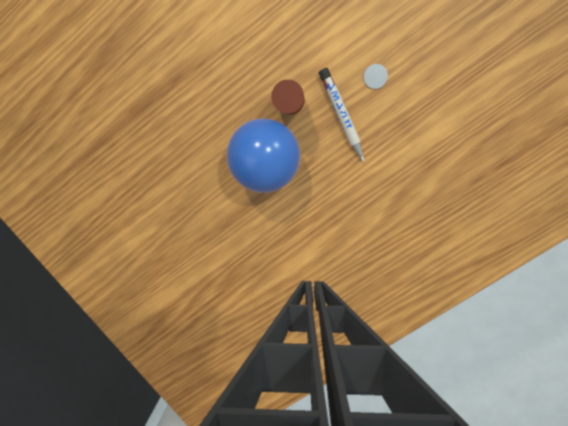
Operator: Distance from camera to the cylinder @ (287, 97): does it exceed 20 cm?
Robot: Yes.
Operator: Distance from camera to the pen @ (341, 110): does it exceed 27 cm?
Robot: Yes.
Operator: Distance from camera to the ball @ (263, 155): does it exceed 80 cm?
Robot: No.
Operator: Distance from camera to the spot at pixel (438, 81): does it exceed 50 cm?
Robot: No.
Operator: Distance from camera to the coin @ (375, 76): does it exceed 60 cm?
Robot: No.
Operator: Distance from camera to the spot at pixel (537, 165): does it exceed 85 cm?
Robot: No.
